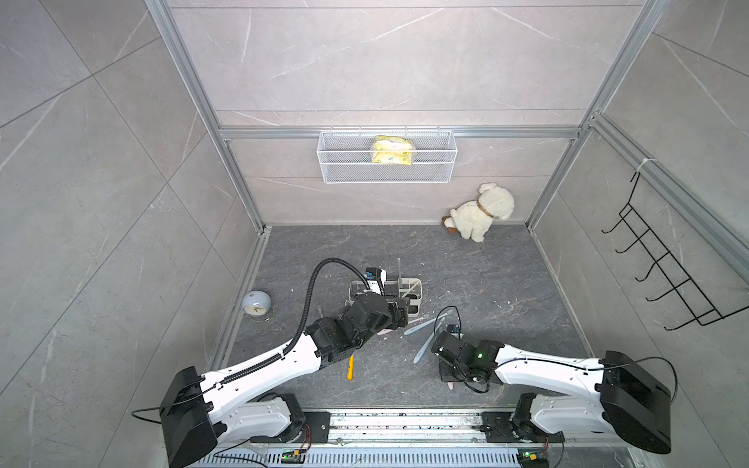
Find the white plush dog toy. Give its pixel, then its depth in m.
(473, 219), 1.113 m
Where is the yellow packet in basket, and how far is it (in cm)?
(389, 148), 89.1 cm
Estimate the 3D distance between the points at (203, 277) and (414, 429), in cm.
74.2
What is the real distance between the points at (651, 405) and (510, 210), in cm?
74.5
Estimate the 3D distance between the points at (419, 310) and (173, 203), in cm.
78.8
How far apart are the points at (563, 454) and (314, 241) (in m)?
1.018
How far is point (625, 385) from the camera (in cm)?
47.3
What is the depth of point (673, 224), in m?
0.677
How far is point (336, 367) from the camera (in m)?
0.856
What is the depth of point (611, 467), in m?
0.703
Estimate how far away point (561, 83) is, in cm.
84.3
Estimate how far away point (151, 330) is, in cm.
70.5
